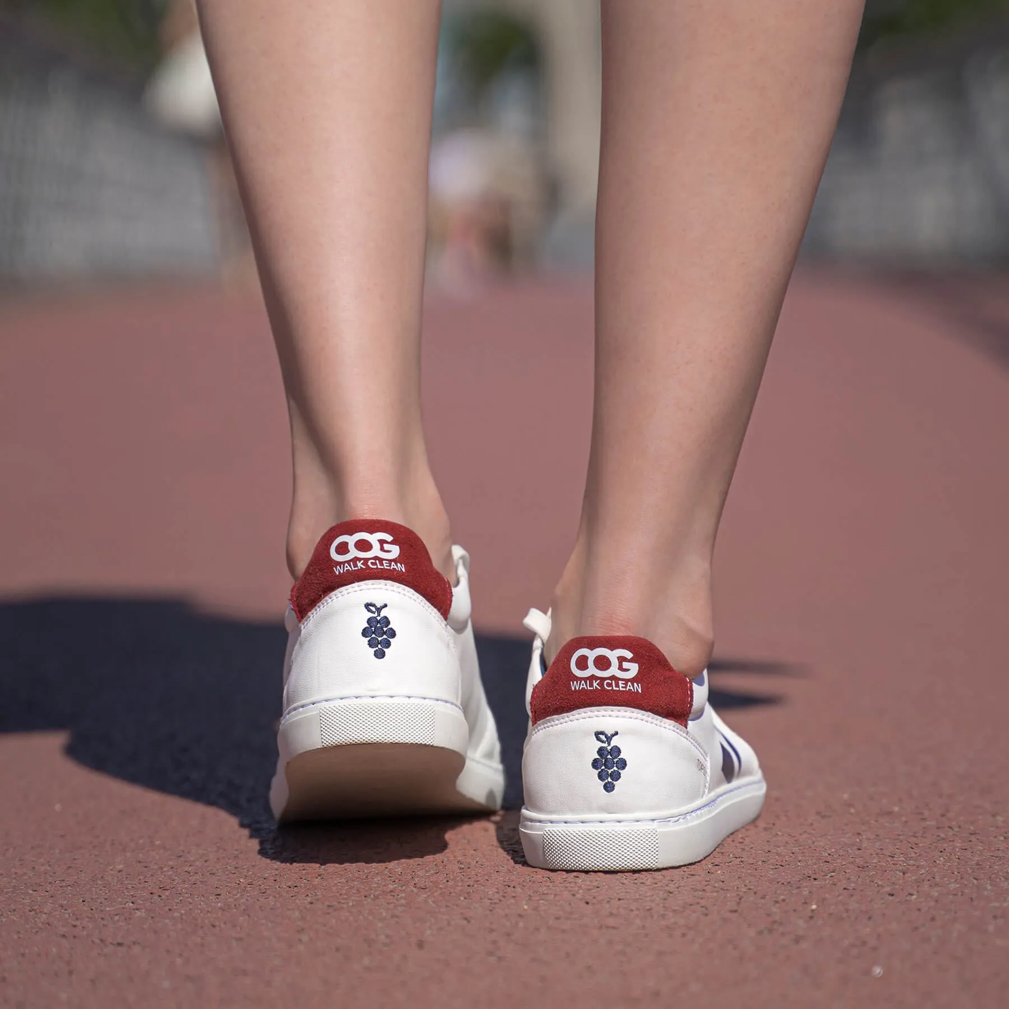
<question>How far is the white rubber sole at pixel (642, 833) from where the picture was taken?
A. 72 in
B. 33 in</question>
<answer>B. 33 in</answer>
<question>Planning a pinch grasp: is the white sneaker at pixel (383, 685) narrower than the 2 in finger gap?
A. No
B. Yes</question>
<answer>A. No</answer>
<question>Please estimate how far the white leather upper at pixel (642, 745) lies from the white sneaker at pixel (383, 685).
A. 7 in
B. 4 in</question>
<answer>B. 4 in</answer>
